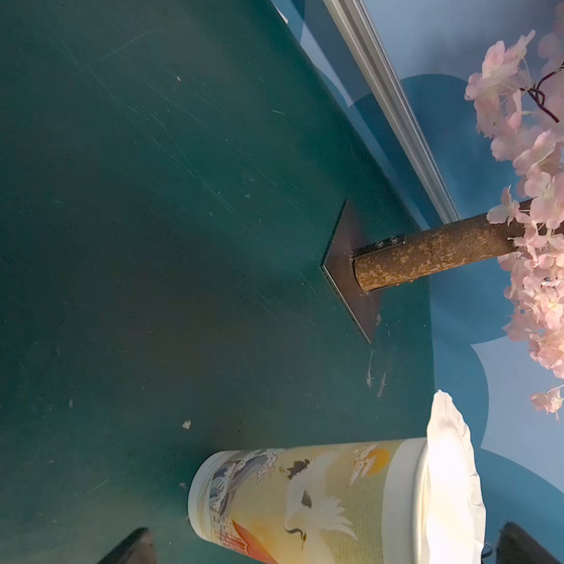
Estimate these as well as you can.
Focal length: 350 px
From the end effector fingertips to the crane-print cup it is 9 centimeters.
